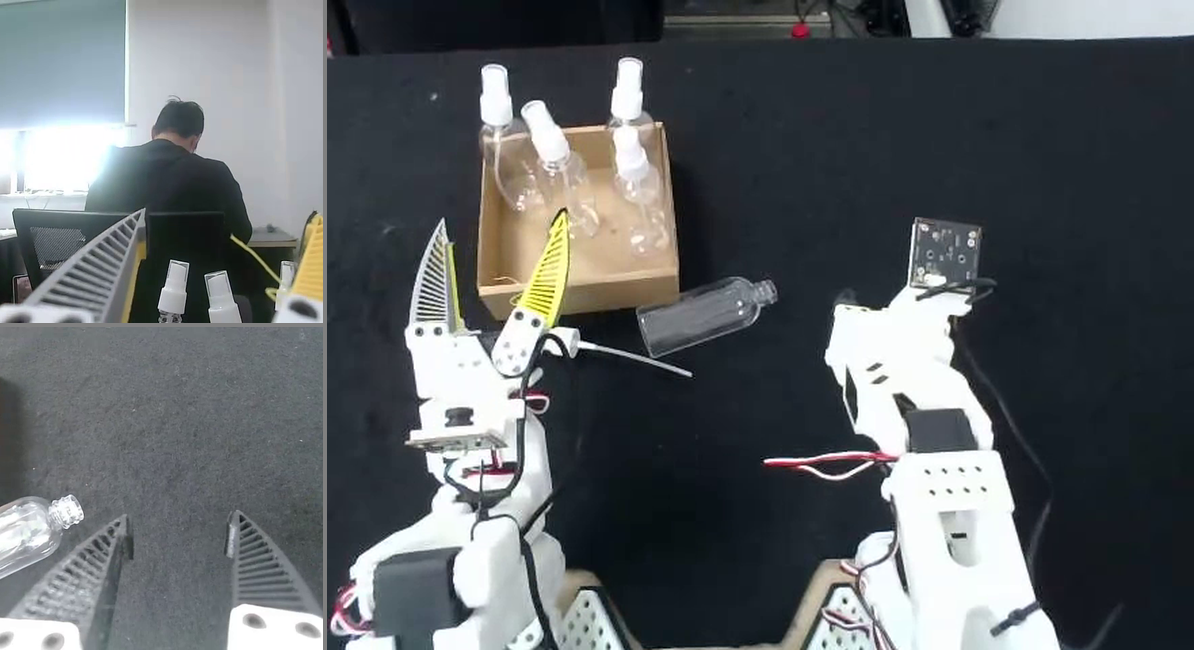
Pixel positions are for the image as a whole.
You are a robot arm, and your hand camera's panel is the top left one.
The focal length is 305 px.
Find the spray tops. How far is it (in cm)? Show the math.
Pixel: (174, 278)
Opposite edges: (165, 285), (185, 288)
Size in the image = √((185 − 165)² + (288 − 285)²) = 20 px
Physical size ≈ 1.9 cm
Distance from the camera = focal length × physical size ÷ size in the image = 305 × 1.9 ÷ 20 = 29.0 cm
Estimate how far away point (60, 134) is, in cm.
244.9
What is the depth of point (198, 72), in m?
2.110
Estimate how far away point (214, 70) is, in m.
2.085
